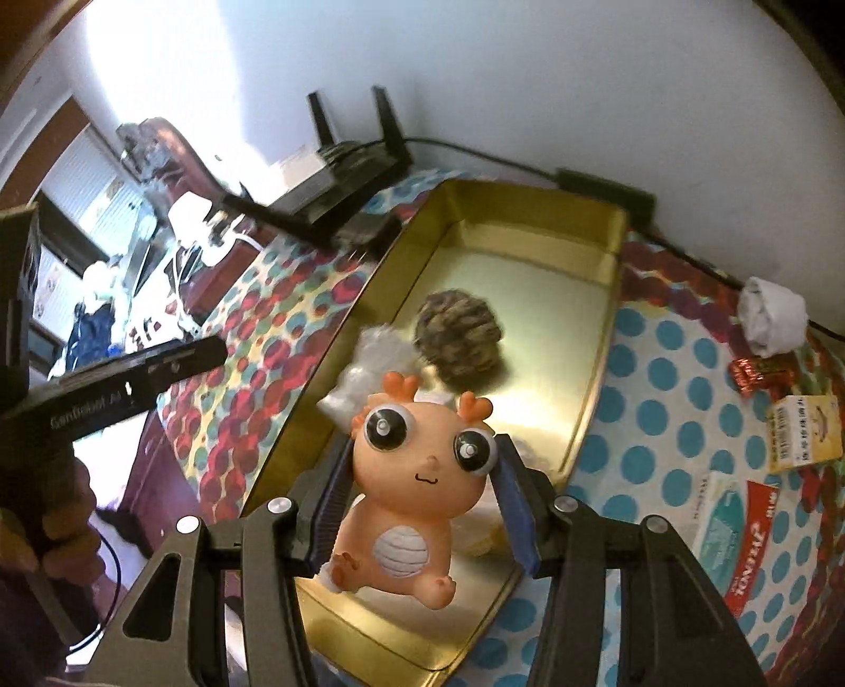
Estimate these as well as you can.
Q1. Suppose a leash fixed at the camera lets a toy go as far as the orange toy at most. Could the toy get to the brown mottled ball? Return JSON.
A1. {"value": "no"}

Q2. Suppose you list the objects from nearest to farthest relative to the camera. Is the orange toy listed earlier than the brown mottled ball? Return JSON.
A2. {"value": "yes"}

